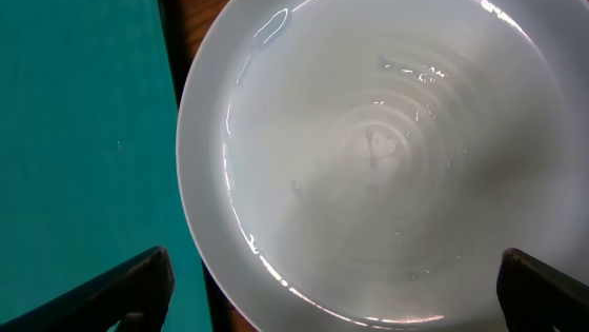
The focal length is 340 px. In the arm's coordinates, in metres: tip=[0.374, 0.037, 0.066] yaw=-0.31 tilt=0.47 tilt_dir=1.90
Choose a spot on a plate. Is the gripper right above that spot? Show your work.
Plate: pixel (412, 130)
Where the gripper would land: (375, 208)
Error right in the picture ≈ 0.016 m
Error up in the picture ≈ 0.037 m
Picture right, in the arm's axes = (cos(yaw), sin(yaw)) = (cos(-0.31), sin(-0.31)) = (0.952, -0.305)
Picture up, in the arm's axes = (-sin(yaw), cos(yaw)) = (0.305, 0.952)
Move = error right × picture right + error up × picture up = 0.016 × (0.952, -0.305) + 0.037 × (0.305, 0.952) = (0.027, 0.030) m
New position = tip + move = (0.374, 0.037) + (0.027, 0.030) = (0.401, 0.067) m
Distance to move = √(0.027² + 0.030²) = 0.040 m
Lined up (within 0.02 m)? 0.040 ≥ 0.02, so no
